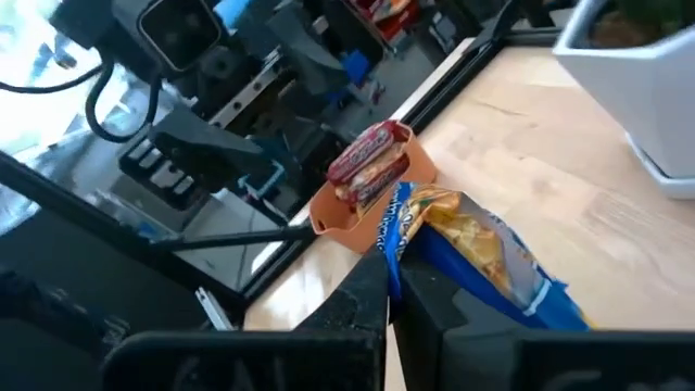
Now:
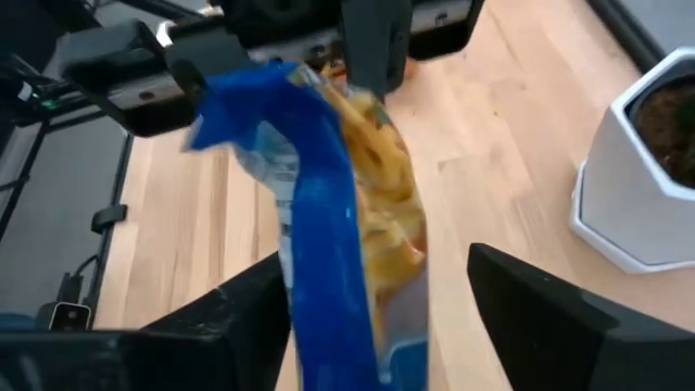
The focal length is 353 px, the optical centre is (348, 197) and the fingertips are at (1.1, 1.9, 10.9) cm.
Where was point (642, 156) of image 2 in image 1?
[610, 56]
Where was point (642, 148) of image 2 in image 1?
[606, 52]
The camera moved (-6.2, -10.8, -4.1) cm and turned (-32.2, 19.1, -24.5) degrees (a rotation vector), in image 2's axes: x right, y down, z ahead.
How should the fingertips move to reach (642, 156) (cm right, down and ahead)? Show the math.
Match in image 1: (610, 56)
Lens distortion: small
Corrected for the turn = (610, 56) rotated by (32.2, -19.1, 24.5) degrees = (592, -53)
Shift in y = -53 - 156 = -209 px
Pixels from centre = -53 - 197 = -250 px
Depth = (focal length * move down - pixels from centre * move ahead) / shift = (353 * (-10.8) - (-250) * (-4.1)) / (-209) = (-3812.4 - 1025) / (-209) = -4837.4 / (-209) = 23.1 cm
Right of the camera ≈ 19.5 cm
Down from the camera ≈ -2.7 cm
From the fingertips = (right, down, depth) - fingertips = (19.5, -2.7, 23.1) - (1.1, 1.9, 10.9) = (18.4, -4.6, 12.2) cm
Between the fingers? no
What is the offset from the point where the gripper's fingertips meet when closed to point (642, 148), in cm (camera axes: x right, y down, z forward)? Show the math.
Match in image 1: (606, 52)
Lens distortion: small
Corrected for the turn = (606, 52) rotated by (32.2, -19.1, 24.5) degrees = (593, -61)
Shift in y = -61 - 148 = -209 px
Pixels from centre = -61 - 197 = -258 px
Depth = (focal length * move down - pixels from centre * move ahead) / shift = (353 * (-10.8) - (-258) * (-4.1)) / (-209) = (-3812.4 - 1057.8) / (-209) = -4870.2 / (-209) = 23.3 cm
Right of the camera ≈ 19.7 cm
Down from the camera ≈ -3.3 cm
From the fingertips = (right, down, depth) - fingertips = (19.7, -3.3, 23.3) - (1.1, 1.9, 10.9) = (18.6, -5.2, 12.4) cm
Between the fingers? no
